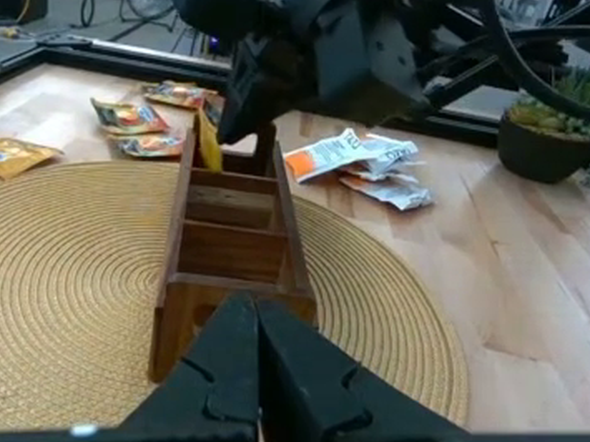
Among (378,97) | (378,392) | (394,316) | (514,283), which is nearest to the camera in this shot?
(378,392)

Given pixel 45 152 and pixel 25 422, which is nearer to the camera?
pixel 25 422

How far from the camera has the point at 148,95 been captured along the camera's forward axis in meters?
0.663

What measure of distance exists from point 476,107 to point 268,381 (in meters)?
0.783

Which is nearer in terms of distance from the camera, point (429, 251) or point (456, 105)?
point (429, 251)

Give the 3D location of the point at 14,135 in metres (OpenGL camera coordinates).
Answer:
(-0.271, 0.083, -0.485)

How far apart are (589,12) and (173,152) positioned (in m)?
0.538

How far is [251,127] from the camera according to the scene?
365 millimetres

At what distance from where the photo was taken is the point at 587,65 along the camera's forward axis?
2.420ft

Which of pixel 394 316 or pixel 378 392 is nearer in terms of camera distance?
pixel 378 392

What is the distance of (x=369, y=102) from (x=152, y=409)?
0.245 meters

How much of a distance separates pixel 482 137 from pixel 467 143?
0.072ft

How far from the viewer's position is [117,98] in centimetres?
63.6

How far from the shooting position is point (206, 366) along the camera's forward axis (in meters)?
0.073

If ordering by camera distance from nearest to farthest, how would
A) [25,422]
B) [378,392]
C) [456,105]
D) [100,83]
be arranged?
[378,392] < [25,422] < [100,83] < [456,105]

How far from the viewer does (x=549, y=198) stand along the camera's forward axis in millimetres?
625

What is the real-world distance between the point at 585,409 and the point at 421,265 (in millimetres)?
147

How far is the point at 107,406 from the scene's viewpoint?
24.6 centimetres

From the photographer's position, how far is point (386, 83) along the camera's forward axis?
0.900ft

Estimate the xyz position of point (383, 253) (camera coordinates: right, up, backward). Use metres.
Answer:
(0.067, -0.026, -0.440)

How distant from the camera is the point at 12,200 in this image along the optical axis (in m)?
0.383

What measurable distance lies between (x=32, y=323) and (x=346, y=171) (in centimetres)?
36.1

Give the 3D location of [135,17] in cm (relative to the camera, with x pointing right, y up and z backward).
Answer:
(-102.0, 130.0, -331.7)
